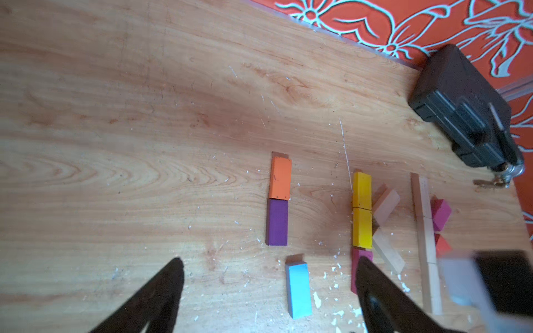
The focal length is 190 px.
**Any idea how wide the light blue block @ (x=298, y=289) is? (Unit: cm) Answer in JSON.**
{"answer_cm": 3.3}

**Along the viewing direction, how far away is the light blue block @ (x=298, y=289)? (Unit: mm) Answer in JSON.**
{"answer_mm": 254}

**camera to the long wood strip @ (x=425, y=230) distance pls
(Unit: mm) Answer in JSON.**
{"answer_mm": 356}

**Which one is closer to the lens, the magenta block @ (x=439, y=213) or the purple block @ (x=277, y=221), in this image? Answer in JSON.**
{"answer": "purple block"}

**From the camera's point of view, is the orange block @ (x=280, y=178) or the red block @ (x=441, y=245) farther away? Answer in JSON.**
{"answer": "red block"}

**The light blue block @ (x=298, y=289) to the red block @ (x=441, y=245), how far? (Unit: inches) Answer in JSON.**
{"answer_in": 12.2}

